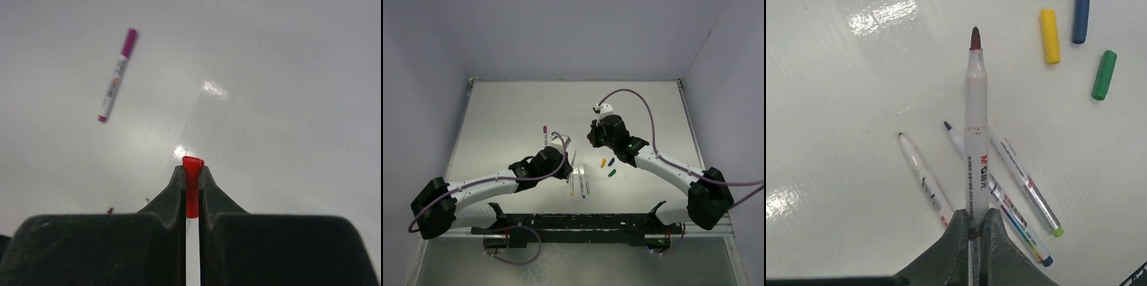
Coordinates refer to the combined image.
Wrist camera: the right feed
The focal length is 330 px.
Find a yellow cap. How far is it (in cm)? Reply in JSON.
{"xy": [1049, 35], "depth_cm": 25.8}
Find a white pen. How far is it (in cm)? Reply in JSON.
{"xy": [974, 123], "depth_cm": 12.1}
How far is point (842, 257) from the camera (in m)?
0.206
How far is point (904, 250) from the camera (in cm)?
22.0
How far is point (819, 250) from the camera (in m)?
0.201
